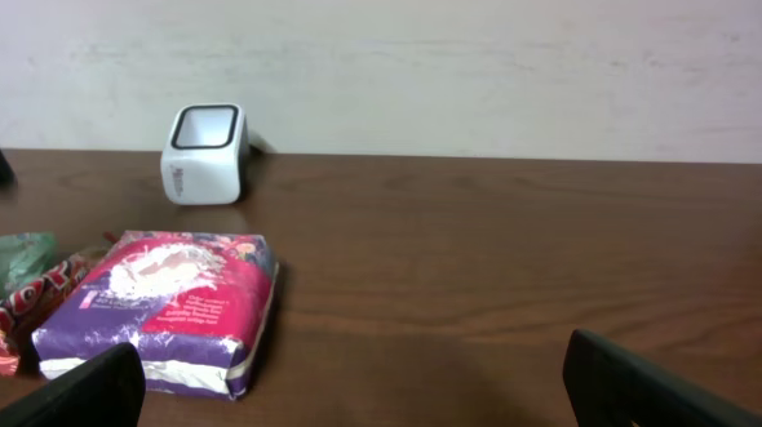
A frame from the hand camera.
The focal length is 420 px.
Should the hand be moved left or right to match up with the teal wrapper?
left
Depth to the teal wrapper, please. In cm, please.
35.2 cm
